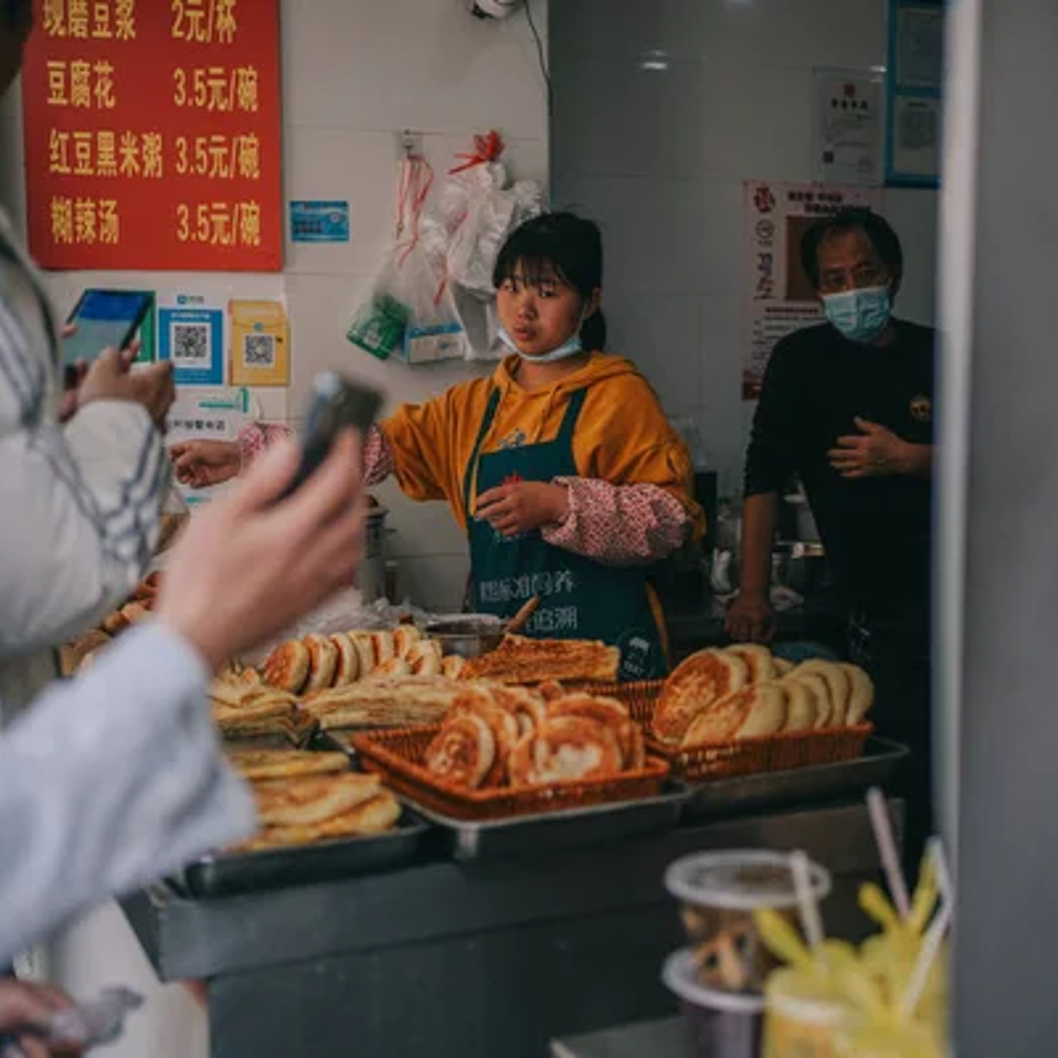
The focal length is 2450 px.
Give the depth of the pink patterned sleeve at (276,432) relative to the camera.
Roughly 4.03 metres from the viewpoint.

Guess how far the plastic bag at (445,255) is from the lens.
That's 4.63 metres.

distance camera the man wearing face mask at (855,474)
Estimated at 4.35 metres.

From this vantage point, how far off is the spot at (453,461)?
4.28 metres, roughly.

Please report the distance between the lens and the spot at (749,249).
5.42 metres or so.

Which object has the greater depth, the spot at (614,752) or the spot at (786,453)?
The spot at (786,453) is further away.

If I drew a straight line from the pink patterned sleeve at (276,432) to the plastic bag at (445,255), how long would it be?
roughly 0.73 metres

